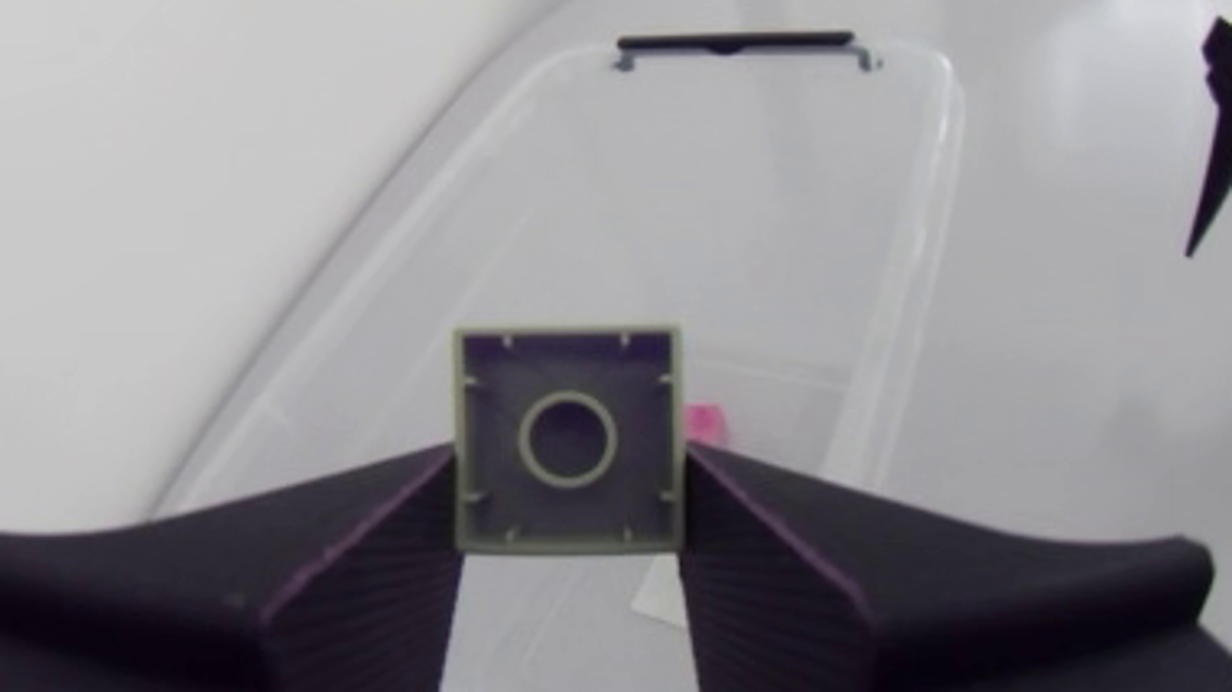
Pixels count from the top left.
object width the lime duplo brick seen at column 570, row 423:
0.032 m.
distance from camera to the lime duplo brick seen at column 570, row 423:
0.102 m.
